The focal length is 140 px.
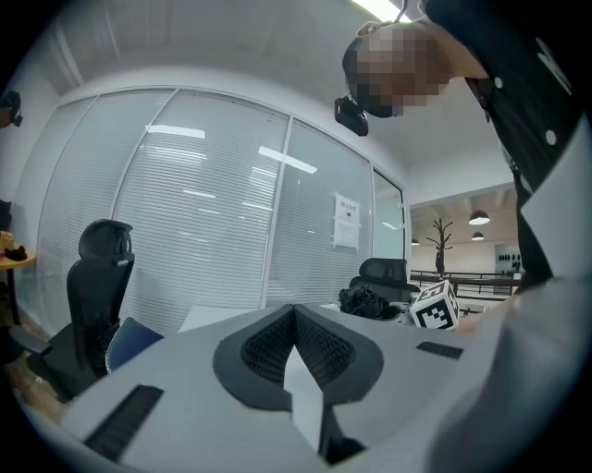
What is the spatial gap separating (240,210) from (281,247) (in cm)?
36.2

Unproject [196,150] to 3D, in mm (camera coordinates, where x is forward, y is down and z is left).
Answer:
(737, -585, 655)

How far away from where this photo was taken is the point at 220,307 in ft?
2.481

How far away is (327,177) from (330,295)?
1018 mm

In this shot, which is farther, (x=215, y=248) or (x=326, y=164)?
(x=326, y=164)

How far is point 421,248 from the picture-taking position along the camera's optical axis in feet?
8.716

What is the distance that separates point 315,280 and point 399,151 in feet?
9.128

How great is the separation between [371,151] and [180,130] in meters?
2.073

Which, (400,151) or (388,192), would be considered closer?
(388,192)

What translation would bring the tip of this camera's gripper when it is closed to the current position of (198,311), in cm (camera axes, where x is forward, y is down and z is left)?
(52.1, 36.5, 53.8)

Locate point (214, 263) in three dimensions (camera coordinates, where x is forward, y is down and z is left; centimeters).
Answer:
(76.2, 16.3, 47.8)

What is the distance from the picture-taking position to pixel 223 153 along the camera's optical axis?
32.09 inches

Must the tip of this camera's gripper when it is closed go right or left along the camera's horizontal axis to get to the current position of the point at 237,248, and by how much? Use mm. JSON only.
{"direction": "left", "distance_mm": 359}

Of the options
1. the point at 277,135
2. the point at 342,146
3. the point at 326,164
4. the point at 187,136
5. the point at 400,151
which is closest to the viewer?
the point at 187,136

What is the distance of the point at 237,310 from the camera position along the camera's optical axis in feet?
2.490

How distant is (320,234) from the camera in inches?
42.81

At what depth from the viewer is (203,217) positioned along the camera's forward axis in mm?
750

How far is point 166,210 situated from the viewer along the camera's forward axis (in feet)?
2.152

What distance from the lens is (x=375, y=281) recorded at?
0.836 metres

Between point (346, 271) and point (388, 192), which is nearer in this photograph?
point (346, 271)

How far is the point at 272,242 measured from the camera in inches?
35.94

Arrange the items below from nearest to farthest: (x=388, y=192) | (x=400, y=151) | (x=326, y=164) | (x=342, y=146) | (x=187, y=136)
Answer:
(x=187, y=136), (x=326, y=164), (x=342, y=146), (x=388, y=192), (x=400, y=151)

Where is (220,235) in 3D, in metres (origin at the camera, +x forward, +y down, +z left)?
(0.789, -0.010, 0.444)

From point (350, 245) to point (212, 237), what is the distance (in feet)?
3.598

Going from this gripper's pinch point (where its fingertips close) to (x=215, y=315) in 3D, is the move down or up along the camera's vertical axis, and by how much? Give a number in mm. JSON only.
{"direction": "down", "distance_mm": 377}

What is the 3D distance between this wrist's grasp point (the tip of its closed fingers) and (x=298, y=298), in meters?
0.943

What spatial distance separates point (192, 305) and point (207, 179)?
789mm
